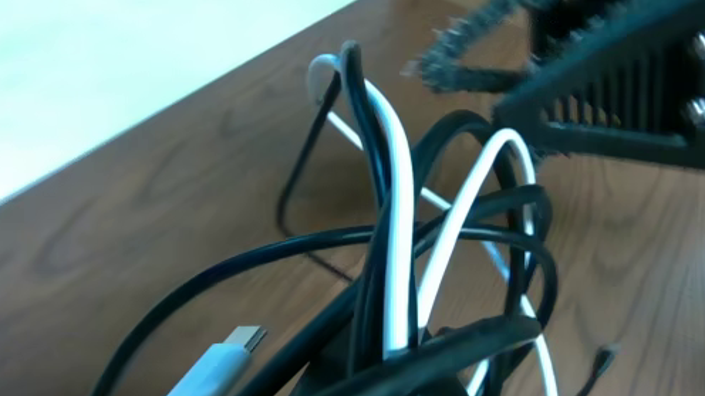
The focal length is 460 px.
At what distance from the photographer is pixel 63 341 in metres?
0.39

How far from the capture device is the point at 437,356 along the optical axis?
2.92 inches

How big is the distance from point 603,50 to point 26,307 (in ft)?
1.53

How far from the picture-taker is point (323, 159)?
0.56 metres

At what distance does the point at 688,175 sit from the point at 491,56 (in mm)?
344

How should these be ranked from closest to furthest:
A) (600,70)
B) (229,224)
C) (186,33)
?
(600,70)
(229,224)
(186,33)

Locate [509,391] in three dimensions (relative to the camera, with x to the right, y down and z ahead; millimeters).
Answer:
(132, 162, 384)

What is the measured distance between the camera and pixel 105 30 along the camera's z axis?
483 mm

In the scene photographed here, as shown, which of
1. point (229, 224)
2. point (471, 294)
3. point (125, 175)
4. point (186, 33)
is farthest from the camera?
point (186, 33)

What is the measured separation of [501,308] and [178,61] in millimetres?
475

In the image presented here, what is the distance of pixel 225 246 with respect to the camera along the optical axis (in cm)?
46.4

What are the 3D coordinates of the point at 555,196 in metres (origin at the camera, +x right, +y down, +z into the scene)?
(0.245, -0.002, 0.543)

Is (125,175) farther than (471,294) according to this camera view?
Yes

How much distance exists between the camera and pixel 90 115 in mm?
517

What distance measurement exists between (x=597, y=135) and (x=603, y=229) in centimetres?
42.9

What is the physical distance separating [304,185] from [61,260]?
0.793 ft

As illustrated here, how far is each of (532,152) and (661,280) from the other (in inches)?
17.02

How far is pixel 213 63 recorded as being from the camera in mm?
630

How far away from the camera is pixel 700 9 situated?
119 mm

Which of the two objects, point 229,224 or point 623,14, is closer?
point 623,14

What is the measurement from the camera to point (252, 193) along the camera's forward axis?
51.3cm

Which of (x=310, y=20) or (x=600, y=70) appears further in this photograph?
(x=310, y=20)

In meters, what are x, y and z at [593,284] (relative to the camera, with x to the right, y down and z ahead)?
(0.247, 0.089, 0.461)
